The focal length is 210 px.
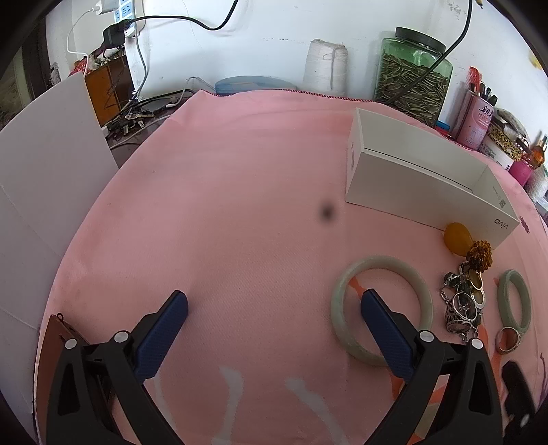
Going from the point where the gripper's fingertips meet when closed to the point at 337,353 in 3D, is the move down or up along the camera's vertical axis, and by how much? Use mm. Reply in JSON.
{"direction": "down", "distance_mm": 29}

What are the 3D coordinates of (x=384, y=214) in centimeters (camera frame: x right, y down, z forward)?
(8.6, -1.5, 15.0)

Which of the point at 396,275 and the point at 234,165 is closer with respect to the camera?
the point at 396,275

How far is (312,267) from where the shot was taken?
0.126 m

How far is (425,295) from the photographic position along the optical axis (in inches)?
4.19

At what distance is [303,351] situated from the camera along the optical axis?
9.7cm

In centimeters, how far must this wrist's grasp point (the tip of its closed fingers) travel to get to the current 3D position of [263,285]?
1.3

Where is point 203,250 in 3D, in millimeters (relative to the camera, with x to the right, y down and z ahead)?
(-47, 12, 134)

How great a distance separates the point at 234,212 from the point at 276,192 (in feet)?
0.121

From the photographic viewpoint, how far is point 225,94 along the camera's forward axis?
318mm

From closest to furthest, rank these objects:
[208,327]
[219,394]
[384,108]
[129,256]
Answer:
[219,394]
[208,327]
[129,256]
[384,108]

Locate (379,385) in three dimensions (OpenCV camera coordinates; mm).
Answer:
(57, 82, 81)

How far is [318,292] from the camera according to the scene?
0.383ft

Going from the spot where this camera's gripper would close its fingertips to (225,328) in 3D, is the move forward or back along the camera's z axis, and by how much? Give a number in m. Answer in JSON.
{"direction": "back", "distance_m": 0.026}

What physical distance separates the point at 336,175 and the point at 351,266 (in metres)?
0.090

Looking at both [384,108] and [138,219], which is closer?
[138,219]

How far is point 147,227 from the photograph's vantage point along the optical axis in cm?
14.3

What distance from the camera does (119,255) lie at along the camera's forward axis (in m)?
0.127

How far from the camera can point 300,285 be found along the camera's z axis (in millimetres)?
120

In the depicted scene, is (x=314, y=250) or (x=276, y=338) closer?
(x=276, y=338)

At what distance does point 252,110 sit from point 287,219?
184mm

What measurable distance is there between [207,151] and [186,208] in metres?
0.080

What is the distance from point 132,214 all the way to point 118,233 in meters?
0.020

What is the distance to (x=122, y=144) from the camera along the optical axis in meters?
0.253

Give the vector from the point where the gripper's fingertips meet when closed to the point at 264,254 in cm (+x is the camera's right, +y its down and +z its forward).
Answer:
(-0.6, -2.1, 0.1)

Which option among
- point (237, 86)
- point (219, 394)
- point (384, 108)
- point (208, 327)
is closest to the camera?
point (219, 394)

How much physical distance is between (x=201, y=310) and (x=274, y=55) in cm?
40.3
